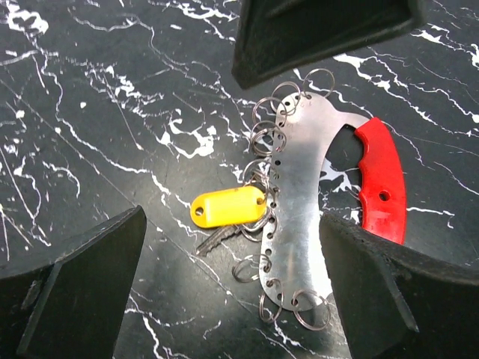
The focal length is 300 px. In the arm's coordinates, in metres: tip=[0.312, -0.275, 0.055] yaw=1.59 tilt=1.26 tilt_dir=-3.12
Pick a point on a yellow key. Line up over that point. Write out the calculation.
Yellow key: at (228, 206)
Going straight down, the gripper lands at: (232, 234)
Offset right in the picture ≈ -0.002 m
Offset up in the picture ≈ 0.016 m
Picture right, in the arm's axes = (cos(yaw), sin(yaw)) = (cos(1.59), sin(1.59)) = (-0.019, 1.000)
Picture up, in the arm's axes = (-sin(yaw), cos(yaw)) = (-1.000, -0.019)
Move = offset right · picture right + offset up · picture up = -0.002 · (-0.019, 1.000) + 0.016 · (-1.000, -0.019) = (-0.016, -0.002) m
Goal = tip + move = (0.312, -0.275) + (-0.016, -0.002) = (0.296, -0.277) m
Distance to move = √((-0.016)² + (-0.002)²) = 0.016 m
Lined up to begin with (within 0.02 m)? 0.016 < 0.02, so yes
